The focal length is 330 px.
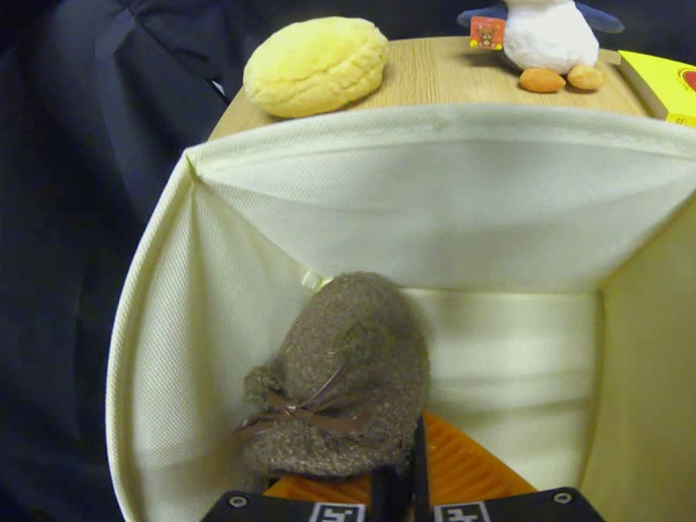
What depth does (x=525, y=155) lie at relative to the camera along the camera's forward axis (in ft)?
0.292

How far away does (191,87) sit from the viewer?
62.4cm

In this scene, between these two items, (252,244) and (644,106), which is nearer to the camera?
(252,244)

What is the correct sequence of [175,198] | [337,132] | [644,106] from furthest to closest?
[644,106] → [175,198] → [337,132]

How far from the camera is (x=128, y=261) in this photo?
67.9 centimetres

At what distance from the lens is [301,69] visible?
0.922ft

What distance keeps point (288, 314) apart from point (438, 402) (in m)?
0.115

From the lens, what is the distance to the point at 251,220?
0.158m

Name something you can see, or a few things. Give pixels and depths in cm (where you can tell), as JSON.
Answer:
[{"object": "brown shoe", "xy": [341, 381]}, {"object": "yellow cushion", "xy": [316, 66], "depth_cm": 28.0}, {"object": "table", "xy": [443, 71], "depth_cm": 35.3}, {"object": "open box", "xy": [453, 198]}, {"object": "penguin toy", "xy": [545, 19]}]

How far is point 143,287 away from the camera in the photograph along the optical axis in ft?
0.345

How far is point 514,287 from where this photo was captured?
0.193 metres

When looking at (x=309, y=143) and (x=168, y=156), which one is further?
(x=168, y=156)

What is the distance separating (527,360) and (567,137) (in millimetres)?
164

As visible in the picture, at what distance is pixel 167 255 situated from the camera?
4.58 inches

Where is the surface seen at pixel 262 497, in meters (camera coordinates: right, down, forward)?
(-0.027, 0.072, 0.067)

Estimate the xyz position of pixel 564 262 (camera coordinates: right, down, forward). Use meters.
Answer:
(0.114, -0.001, 0.150)

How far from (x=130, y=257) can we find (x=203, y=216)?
72.0cm

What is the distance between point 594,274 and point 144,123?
0.833m
